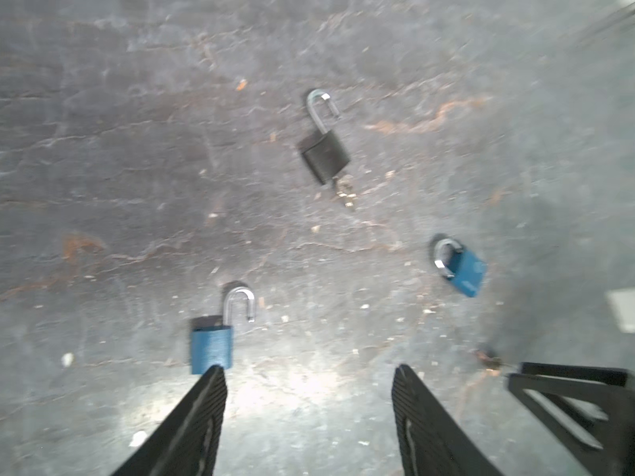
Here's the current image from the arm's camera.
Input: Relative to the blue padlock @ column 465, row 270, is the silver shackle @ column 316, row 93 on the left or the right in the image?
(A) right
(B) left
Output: B
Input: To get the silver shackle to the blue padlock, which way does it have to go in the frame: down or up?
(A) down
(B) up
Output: A
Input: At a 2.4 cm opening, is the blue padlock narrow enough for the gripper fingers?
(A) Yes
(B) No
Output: B
